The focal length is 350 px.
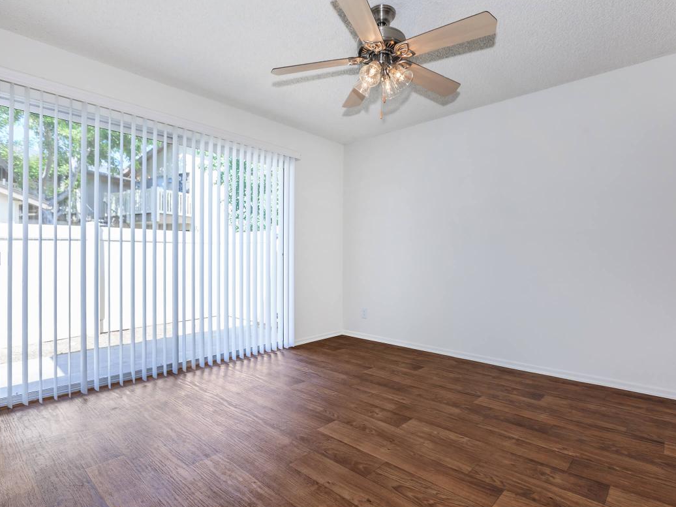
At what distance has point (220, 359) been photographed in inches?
142

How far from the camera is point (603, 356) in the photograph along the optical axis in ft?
9.34

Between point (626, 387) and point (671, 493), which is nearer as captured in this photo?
point (671, 493)

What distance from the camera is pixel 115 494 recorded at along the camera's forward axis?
162cm

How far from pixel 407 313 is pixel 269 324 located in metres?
1.62

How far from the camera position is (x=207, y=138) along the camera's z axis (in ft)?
11.5

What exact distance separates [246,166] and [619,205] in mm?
3477

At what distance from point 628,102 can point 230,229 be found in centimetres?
370

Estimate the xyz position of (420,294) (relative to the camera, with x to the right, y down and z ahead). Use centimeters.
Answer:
(97, 48, 407)

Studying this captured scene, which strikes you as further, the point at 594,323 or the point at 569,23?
the point at 594,323

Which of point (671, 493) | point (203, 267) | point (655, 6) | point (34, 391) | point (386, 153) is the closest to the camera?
point (671, 493)

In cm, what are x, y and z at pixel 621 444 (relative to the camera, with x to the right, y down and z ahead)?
(164, 110, 195)

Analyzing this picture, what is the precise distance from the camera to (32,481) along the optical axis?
68.1 inches

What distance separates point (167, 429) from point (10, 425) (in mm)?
985

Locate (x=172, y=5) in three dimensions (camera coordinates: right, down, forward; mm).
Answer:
(-1004, -1512, 2210)

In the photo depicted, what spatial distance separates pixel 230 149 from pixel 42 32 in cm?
155

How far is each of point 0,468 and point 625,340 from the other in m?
4.13

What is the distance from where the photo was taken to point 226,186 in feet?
11.8

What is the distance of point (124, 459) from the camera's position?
6.21ft

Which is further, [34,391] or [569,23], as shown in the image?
[34,391]

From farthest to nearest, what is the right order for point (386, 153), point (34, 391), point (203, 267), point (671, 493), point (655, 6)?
1. point (386, 153)
2. point (203, 267)
3. point (34, 391)
4. point (655, 6)
5. point (671, 493)

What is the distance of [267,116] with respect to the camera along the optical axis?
3954 millimetres

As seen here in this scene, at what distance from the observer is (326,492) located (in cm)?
160
